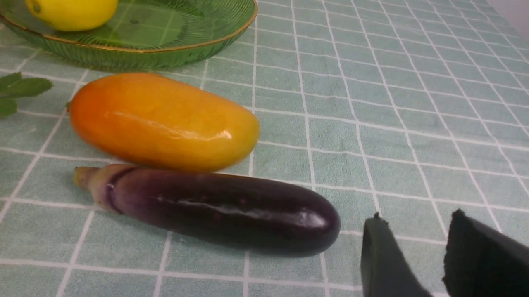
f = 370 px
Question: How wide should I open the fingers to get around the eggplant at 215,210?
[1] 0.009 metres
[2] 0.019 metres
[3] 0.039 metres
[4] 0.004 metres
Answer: [3]

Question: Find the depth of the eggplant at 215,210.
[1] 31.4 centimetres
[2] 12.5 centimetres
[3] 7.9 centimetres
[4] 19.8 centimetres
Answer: [4]

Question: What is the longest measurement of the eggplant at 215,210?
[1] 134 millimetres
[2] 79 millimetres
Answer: [1]

